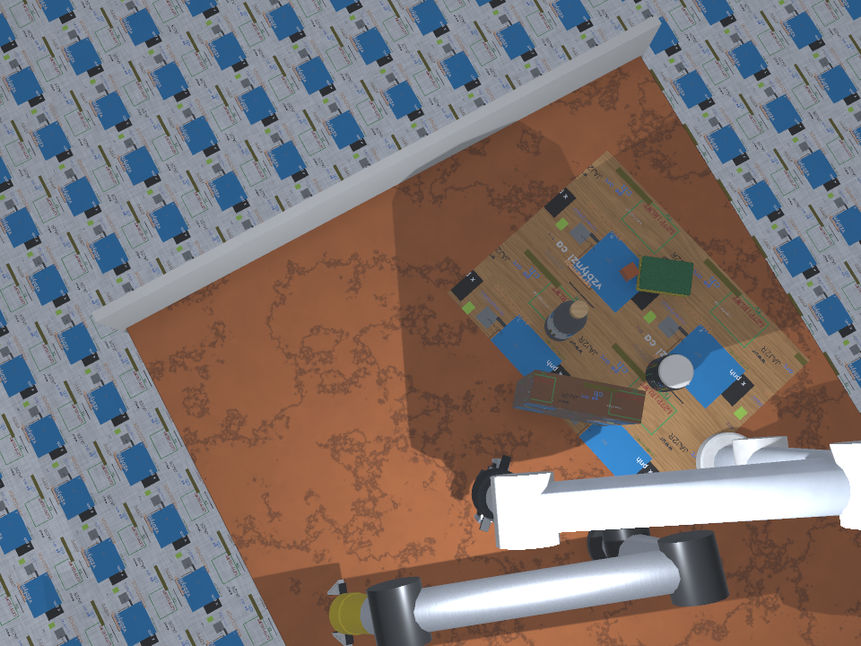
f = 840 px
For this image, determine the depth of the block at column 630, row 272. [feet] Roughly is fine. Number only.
5
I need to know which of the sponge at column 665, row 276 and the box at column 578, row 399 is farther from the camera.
sponge
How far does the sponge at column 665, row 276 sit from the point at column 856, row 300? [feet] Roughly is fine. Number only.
4
